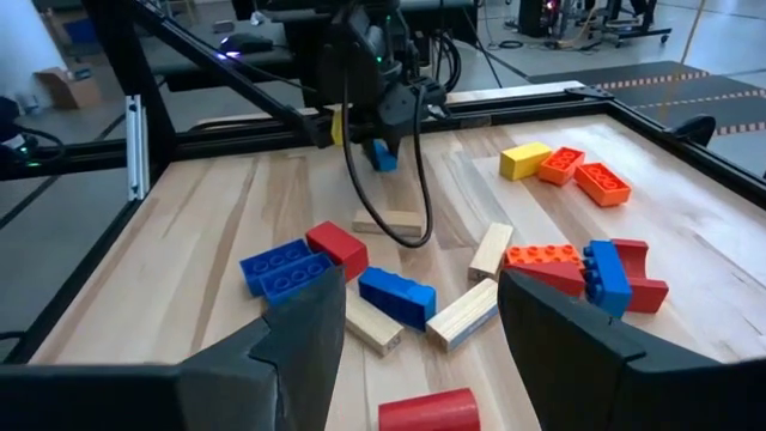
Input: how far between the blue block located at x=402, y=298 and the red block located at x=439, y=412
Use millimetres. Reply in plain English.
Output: The distance is about 94 mm.
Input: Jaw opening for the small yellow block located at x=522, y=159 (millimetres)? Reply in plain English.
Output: Somewhere near 39 mm.
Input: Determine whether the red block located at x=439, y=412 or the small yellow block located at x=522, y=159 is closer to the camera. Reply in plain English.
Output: The red block.
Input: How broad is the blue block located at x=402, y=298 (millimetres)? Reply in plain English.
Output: About 33 mm, judging by the image.
